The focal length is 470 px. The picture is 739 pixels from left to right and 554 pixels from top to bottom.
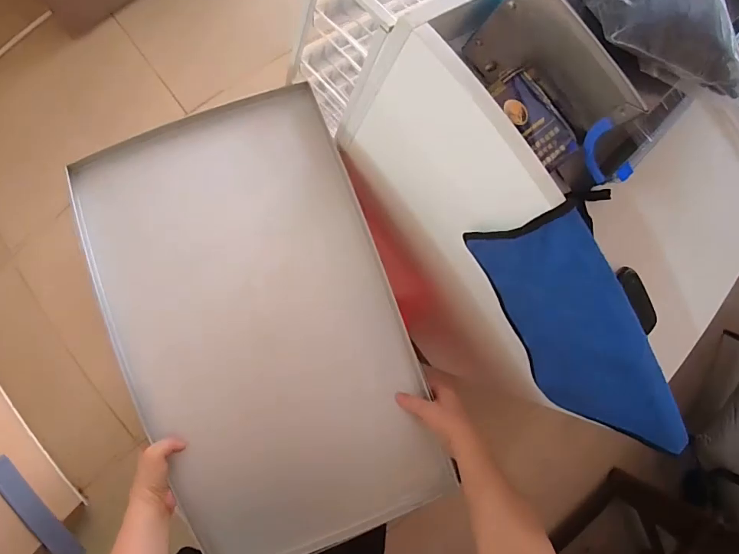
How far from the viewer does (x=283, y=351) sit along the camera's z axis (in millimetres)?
579

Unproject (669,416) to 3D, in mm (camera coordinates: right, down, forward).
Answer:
(273, 116, 346)

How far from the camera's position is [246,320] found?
573 mm

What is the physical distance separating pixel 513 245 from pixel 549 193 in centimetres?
7.7

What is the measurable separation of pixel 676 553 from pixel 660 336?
95.9 cm

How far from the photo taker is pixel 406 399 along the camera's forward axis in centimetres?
60.3

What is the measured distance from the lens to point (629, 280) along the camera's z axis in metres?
0.422

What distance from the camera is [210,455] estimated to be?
1.745 ft

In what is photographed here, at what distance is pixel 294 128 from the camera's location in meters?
0.605

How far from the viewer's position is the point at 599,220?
16.68 inches

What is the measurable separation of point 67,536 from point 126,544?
0.664m

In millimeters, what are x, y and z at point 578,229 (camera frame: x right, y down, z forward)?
(158, -38, 330)

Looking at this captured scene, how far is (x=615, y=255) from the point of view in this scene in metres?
0.427

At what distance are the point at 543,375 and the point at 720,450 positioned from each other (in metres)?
0.944

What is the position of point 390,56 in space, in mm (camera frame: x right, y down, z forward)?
(21, -187, 367)

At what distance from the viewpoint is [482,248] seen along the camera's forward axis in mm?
453
